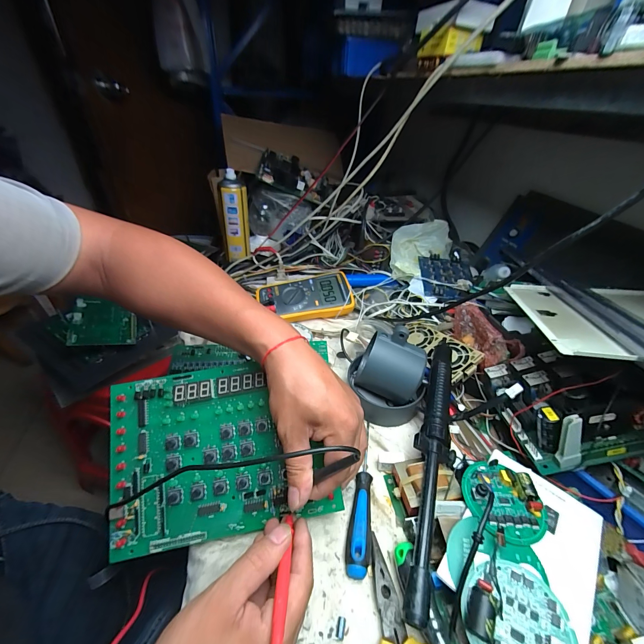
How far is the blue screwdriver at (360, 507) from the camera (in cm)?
32.9
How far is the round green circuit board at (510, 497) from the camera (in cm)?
27.6
